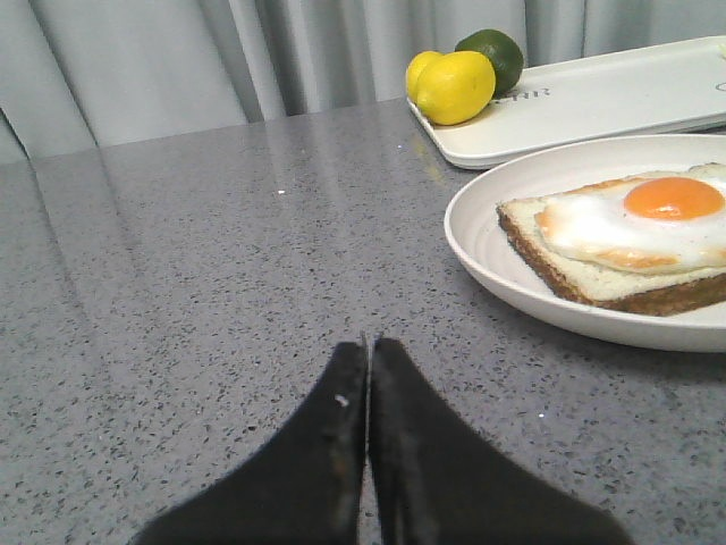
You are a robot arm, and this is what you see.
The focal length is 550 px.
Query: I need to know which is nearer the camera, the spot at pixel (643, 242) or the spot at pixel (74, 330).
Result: the spot at pixel (643, 242)
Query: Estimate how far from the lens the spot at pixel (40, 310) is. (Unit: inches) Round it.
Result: approx. 13 inches
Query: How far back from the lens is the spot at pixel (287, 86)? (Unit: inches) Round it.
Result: approx. 27 inches
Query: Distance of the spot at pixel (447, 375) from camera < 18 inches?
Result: yes
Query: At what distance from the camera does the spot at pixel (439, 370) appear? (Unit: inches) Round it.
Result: approx. 9 inches
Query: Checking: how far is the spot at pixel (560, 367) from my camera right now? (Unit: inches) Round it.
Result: approx. 8 inches
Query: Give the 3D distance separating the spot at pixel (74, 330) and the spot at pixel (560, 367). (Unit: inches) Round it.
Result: approx. 10 inches
